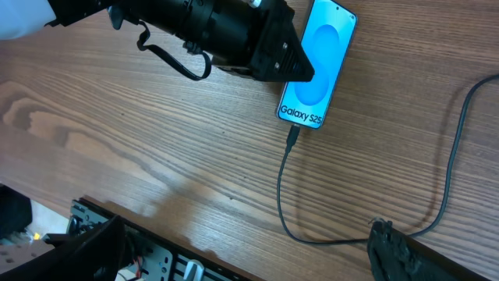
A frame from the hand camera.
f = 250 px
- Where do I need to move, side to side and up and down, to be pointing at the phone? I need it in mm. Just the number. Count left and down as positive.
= [-99, -73]
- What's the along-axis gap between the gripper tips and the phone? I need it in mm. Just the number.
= 260
